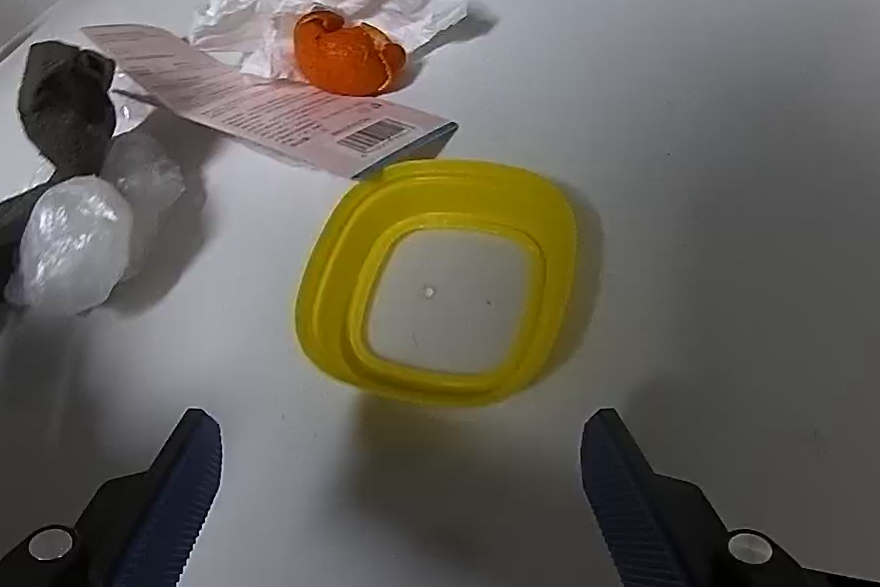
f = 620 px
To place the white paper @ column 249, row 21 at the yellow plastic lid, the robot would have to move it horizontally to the right in the image.
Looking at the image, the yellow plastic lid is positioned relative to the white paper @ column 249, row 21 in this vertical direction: down.
